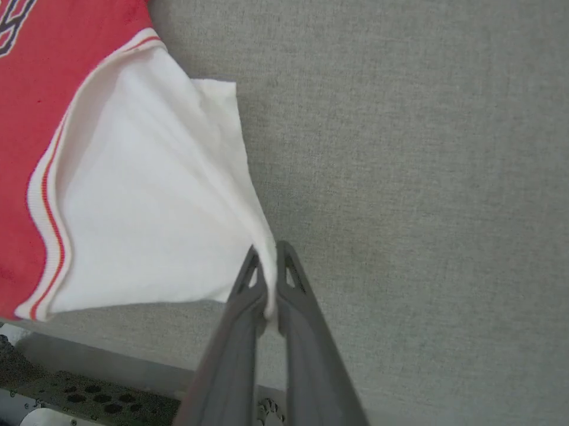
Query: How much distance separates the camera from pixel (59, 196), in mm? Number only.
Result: 154
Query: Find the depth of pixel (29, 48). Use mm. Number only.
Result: 173
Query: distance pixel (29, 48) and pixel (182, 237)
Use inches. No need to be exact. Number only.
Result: 6
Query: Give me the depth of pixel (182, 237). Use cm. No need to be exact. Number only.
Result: 14
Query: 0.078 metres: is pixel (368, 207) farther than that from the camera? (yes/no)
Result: yes
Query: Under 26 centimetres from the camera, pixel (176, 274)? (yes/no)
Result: yes
